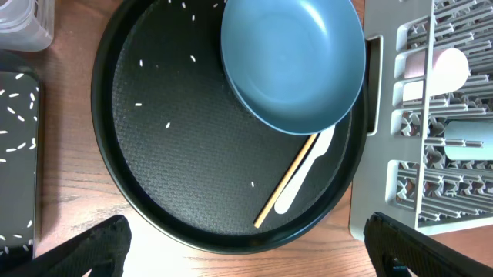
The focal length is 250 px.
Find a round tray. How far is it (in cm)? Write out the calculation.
Position in the image: (197, 160)
Edges: (96, 56), (333, 206)
Span in pixels = sqrt((333 - 96)^2 + (206 - 56)^2) = 280 px
Actual span: about 33.9 cm
Distance from the camera = focal length * actual span / span in pixels = 250 * 33.9 / 280 = 30.3 cm
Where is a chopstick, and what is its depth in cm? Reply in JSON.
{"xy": [274, 196], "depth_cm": 33.1}
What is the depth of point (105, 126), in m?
0.244
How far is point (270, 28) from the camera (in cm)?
32.3
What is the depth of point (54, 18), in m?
0.230
